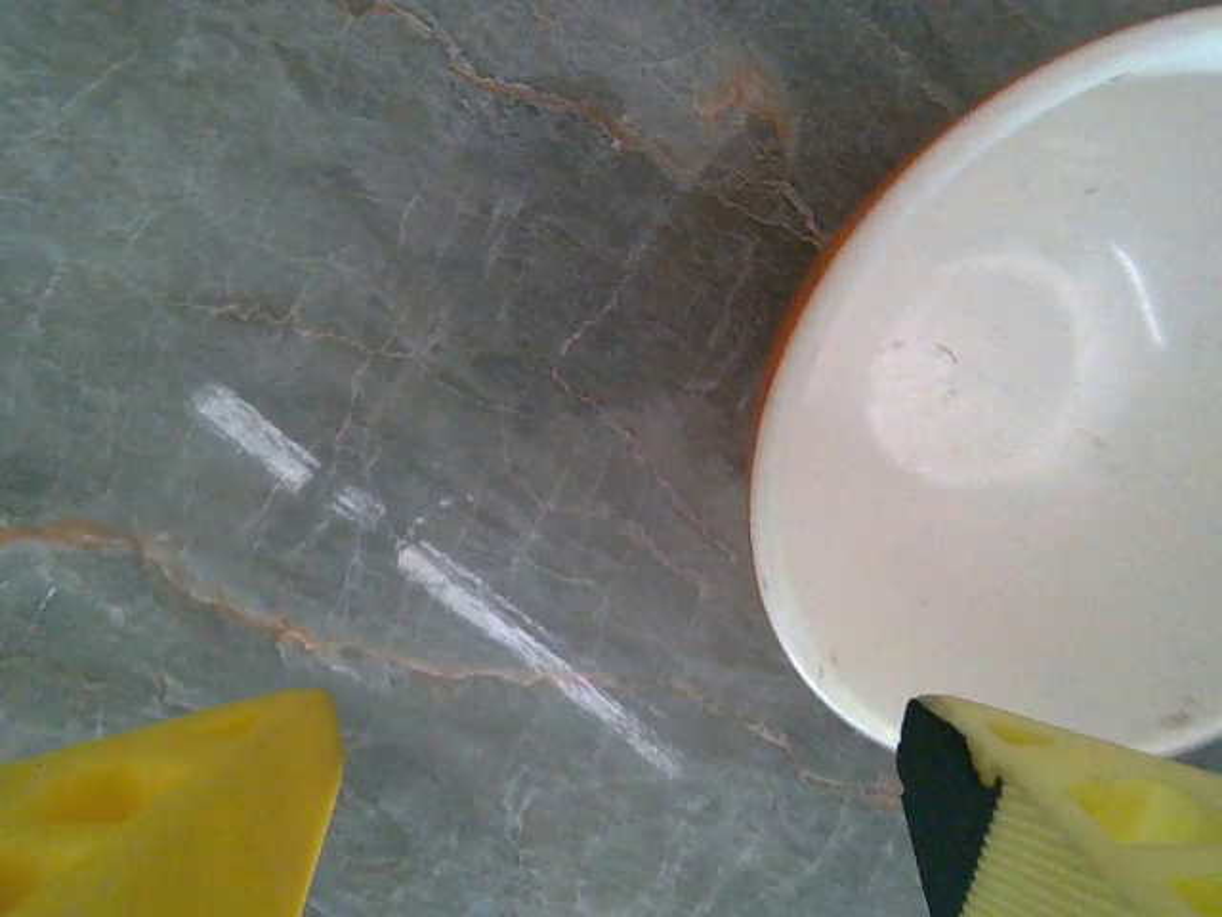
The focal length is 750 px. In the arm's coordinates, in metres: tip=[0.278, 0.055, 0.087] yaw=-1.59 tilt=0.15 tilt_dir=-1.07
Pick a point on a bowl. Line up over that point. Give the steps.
Bowl: at (986, 469)
Spot straight below the gripper: (568, 491)
Error right in the image ≈ 0.089 m
Error up in the image ≈ 0.004 m
Image right, in the arm's axes = (cos(yaw), sin(yaw)) = (cos(-1.59), sin(-1.59)) = (-0.019, -1.000)
Image up, in the arm's axes = (-sin(yaw), cos(yaw)) = (1.000, -0.019)
Move = error right × image right + error up × image up = 0.089 × (-0.019, -1.000) + 0.004 × (1.000, -0.019) = (0.002, -0.089) m
New position = tip + move = (0.278, 0.055) + (0.002, -0.089) = (0.280, -0.034) m
Length of the move = √(0.002² + (-0.089)²) = 0.089 m
Lined up before moving (within 0.02 m)? 0.089 ≥ 0.02, so no
